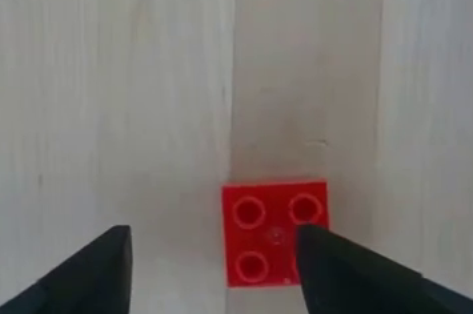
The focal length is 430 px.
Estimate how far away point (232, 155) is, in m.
0.147
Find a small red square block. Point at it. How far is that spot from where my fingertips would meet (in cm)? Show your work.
Where the fingertips would meet: pixel (217, 250), depth ≈ 10.9 cm
Small red square block: pixel (265, 208), depth ≈ 12.8 cm
Ahead = object depth - fingertip depth = 12.8 - 10.9 = 1.9 cm
Right of the fingertips ≈ 1.6 cm
Down from the fingertips ≈ -0.9 cm
Total distance = sqrt(ahead^2 + right^2 + down^2) = sqrt(1.9^2 + 1.6^2 + (-0.9)^2) = 2.6 cm
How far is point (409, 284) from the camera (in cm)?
7.4
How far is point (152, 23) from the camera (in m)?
0.147
